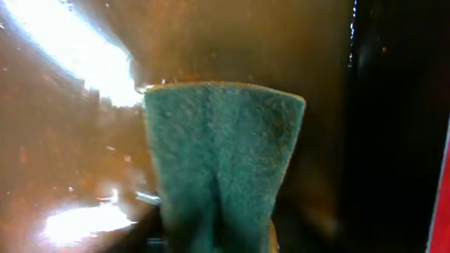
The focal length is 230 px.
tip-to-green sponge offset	right 0 centimetres, up 4 centimetres and forward 0 centimetres
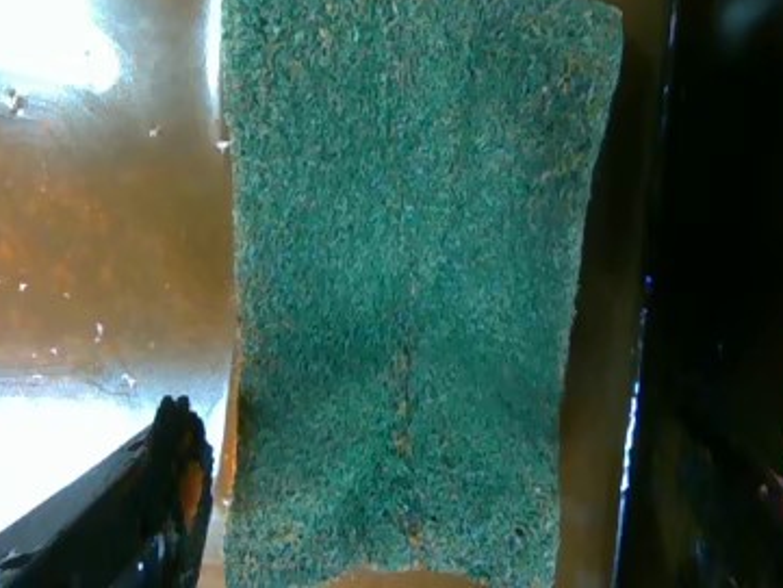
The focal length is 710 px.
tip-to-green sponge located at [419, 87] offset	left 0 centimetres, up 5 centimetres and forward 2 centimetres
